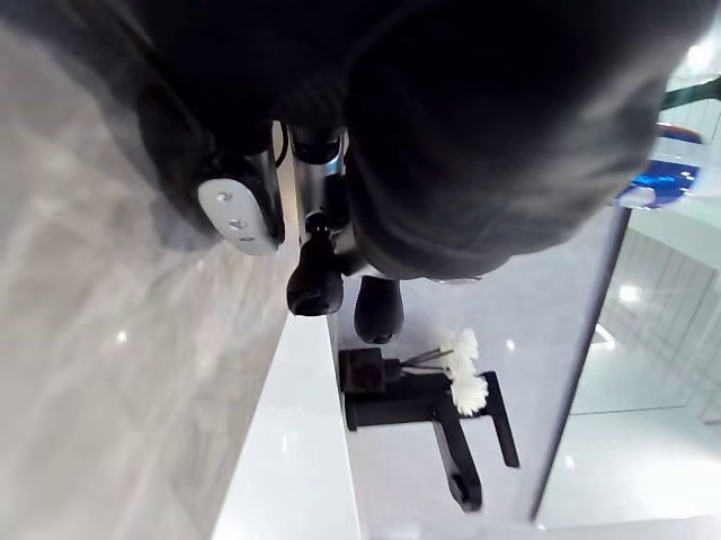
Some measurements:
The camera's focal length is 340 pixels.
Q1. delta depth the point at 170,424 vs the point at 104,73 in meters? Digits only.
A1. 0.025

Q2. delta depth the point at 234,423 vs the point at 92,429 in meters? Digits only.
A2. 0.065

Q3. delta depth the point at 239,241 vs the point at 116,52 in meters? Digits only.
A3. 0.043

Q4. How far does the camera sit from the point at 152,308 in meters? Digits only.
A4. 0.073

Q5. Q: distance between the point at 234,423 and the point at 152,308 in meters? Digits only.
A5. 0.069

